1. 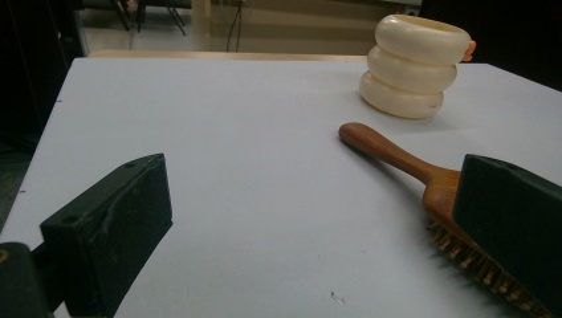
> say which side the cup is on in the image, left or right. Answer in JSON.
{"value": "right"}
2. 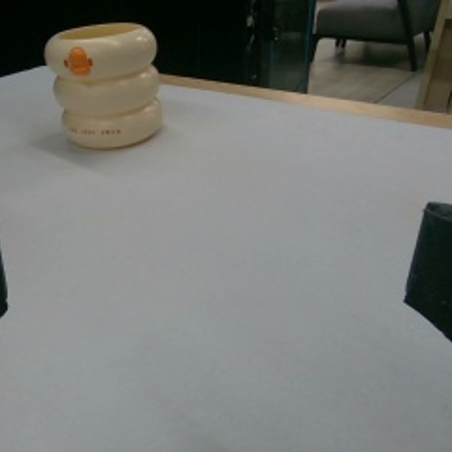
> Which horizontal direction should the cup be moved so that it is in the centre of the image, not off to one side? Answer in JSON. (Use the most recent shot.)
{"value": "right"}
